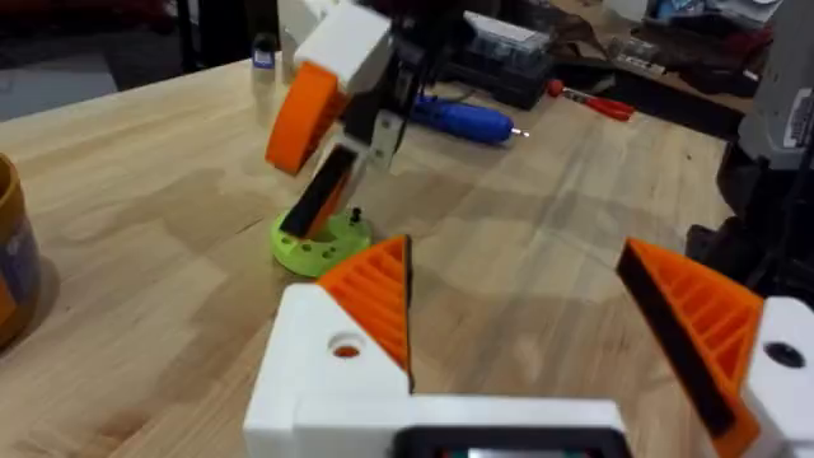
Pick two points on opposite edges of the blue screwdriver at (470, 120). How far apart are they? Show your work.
Real span ≈ 4.5 cm
Edge pixels: (466, 138), (474, 105)
Span in pixels = √((474 − 466)² + (138 − 105)²) = 34 px
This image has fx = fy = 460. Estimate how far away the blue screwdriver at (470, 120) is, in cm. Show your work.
Depth = focal length × real span ÷ span in pixels = 460 × 4.5 ÷ 34 = 60.9 cm
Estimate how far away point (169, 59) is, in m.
2.447
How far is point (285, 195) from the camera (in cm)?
48.5
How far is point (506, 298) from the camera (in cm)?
41.6
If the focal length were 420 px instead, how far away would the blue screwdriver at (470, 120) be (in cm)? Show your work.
Depth = focal length × real span ÷ span in pixels = 420 × 4.5 ÷ 34 = 55.6 cm
